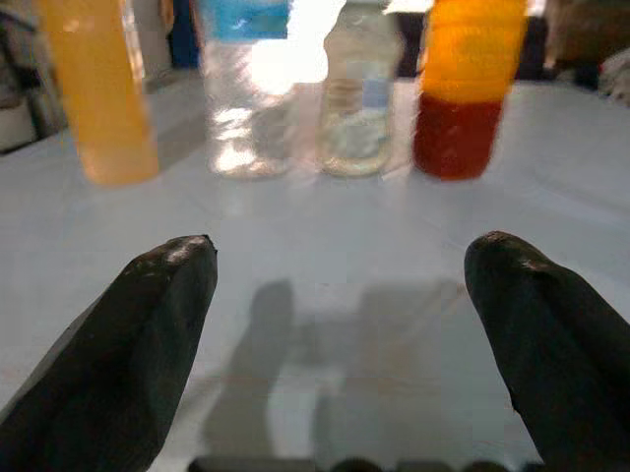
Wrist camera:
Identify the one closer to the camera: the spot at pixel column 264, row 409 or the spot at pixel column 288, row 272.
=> spot at pixel column 264, row 409
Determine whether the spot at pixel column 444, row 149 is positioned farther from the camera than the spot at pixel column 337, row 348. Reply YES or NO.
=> YES
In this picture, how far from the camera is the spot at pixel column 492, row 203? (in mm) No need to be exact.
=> 273
